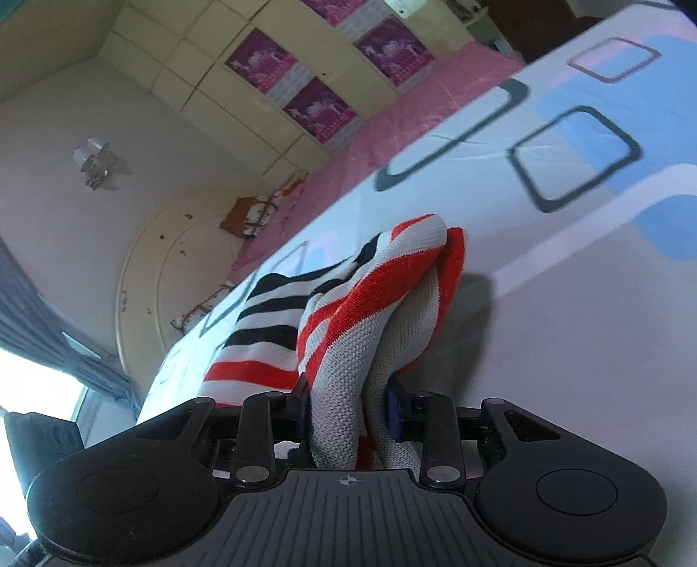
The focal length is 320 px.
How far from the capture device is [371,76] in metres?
2.014

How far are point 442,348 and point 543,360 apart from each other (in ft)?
0.253

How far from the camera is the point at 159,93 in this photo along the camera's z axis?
2.024 metres

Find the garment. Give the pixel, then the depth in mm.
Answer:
(349, 332), 111 mm

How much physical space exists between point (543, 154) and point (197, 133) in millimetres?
2812

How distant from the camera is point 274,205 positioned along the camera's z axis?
215.8cm

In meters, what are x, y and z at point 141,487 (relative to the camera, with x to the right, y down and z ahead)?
(-0.039, 0.035, 0.045)

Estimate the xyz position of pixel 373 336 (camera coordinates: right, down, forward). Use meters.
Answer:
(0.009, 0.012, 0.113)

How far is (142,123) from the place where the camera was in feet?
6.148

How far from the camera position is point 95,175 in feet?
4.669

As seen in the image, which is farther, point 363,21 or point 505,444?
point 363,21

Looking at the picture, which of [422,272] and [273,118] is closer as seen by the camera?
[422,272]

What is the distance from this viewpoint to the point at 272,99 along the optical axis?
2177mm

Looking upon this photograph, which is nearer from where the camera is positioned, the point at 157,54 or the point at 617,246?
the point at 617,246

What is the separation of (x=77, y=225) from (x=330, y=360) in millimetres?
1977

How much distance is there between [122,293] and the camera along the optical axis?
136.2cm

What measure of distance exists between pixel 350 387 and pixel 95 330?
1689 millimetres

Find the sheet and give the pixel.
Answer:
[588, 284]

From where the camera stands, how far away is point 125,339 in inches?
51.08
